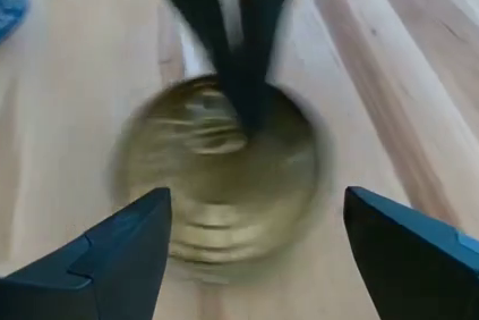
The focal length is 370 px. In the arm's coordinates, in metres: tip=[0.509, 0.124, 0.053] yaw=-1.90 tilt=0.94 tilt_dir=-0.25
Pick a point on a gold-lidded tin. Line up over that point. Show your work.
Gold-lidded tin: pixel (245, 184)
Going straight down, the gripper lands at: (268, 247)
Gap right in the picture ≈ -0.008 m
Gap up in the picture ≈ 0.024 m
Picture right, in the arm's axes = (cos(yaw), sin(yaw)) = (cos(-1.90), sin(-1.90)) = (-0.323, -0.946)
Picture up, in the arm's axes = (-sin(yaw), cos(yaw)) = (0.946, -0.323)
Move = gap right · picture right + gap up · picture up = -0.008 · (-0.323, -0.946) + 0.024 · (0.946, -0.323) = (0.025, 0.000) m
New position = tip + move = (0.509, 0.124) + (0.025, 0.000) = (0.534, 0.124) m
Length of the move = √(0.025² + 0.000²) = 0.025 m
Lined up before the move (within 0.02 m)? 0.025 ≥ 0.02, so no
